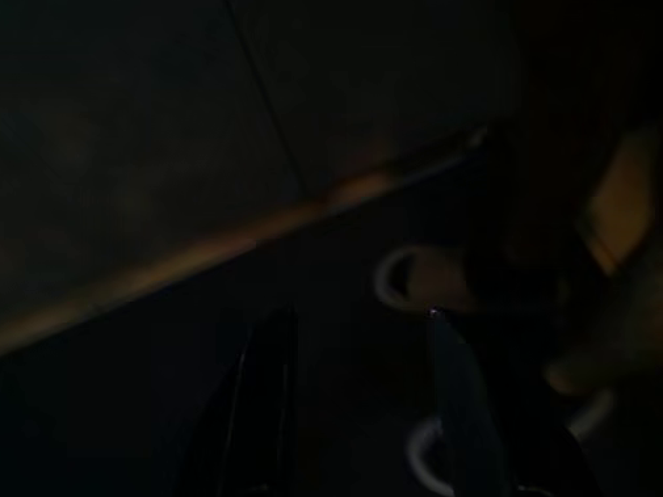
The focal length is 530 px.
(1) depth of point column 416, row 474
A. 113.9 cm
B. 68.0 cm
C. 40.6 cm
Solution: B.
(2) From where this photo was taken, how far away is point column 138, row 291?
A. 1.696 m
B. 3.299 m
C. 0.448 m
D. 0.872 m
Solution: D.
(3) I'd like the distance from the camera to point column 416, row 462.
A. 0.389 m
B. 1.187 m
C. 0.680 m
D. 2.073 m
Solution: C.
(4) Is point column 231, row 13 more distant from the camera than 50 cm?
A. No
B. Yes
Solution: B.
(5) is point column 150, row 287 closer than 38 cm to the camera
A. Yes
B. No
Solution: B.
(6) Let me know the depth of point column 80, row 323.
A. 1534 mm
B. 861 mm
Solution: B.
